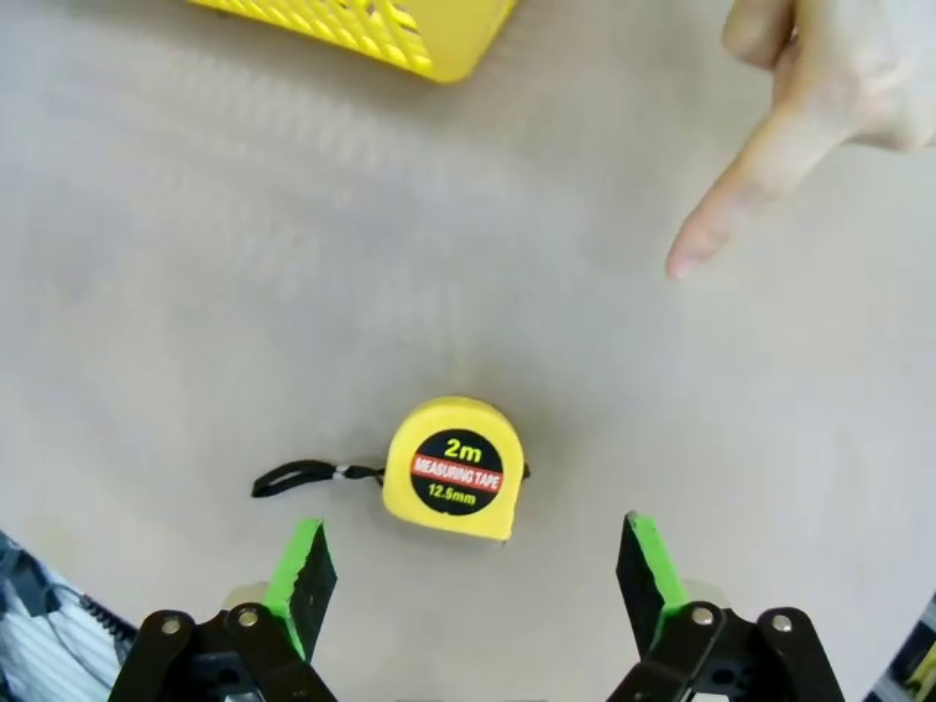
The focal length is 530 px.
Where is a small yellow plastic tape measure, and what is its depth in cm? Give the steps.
Position in the image: (454, 478)
Edge pixels: (389, 451), (523, 476)
Size in pixels = sqrt((523 - 389)^2 + (476 - 451)^2) = 136 px
True size ≈ 5.7 cm
Distance from the camera = focal length * true size / size in pixels = 530 * 5.7 / 136 = 22.2 cm
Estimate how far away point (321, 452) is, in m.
0.240
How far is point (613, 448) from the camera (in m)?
0.241
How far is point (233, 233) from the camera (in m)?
0.226
